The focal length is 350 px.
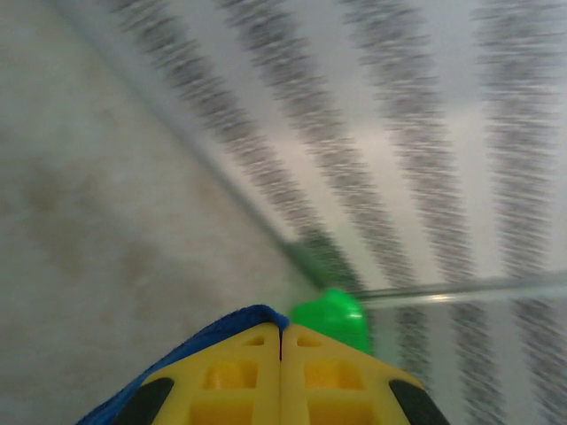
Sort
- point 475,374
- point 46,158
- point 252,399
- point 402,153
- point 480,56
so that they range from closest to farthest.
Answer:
1. point 252,399
2. point 46,158
3. point 480,56
4. point 402,153
5. point 475,374

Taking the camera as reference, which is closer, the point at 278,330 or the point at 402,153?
the point at 278,330

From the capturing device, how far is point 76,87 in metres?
0.42

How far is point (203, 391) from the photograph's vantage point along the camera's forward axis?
0.199 feet

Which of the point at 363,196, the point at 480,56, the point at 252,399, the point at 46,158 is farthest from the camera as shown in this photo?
the point at 363,196

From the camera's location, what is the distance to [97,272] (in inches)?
15.67

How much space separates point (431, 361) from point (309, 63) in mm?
738

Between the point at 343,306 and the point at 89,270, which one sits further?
the point at 343,306

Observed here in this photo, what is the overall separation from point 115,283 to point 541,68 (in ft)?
1.93

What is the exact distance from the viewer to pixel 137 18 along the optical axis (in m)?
0.45

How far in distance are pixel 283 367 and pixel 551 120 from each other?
1.950ft

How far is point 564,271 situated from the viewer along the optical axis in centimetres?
76.9

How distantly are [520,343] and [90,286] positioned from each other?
858 mm

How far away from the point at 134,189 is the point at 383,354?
0.74 metres

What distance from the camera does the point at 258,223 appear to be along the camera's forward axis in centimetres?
72.5

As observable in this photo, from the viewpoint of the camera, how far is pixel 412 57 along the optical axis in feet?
1.45

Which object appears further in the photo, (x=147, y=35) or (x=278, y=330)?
(x=147, y=35)

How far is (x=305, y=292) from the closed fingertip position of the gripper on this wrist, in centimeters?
77.9

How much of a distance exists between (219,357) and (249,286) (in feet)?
1.95

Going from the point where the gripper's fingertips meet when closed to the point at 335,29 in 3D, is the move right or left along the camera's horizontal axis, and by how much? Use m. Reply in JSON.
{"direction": "right", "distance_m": 0.070}

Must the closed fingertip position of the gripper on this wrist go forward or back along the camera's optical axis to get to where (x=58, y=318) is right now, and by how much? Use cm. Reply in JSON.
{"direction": "forward", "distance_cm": 25.8}

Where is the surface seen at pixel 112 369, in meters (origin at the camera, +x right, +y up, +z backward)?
(-0.187, -0.174, -0.390)

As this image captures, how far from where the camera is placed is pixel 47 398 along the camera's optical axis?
329 mm

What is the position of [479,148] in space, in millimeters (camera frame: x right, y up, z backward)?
(318, 106, -543)

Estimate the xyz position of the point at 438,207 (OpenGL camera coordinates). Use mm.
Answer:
(309, 15, -665)

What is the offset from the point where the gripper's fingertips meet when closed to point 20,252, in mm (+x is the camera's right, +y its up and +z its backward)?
(-249, -2, -240)

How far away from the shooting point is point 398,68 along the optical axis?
45.8 centimetres
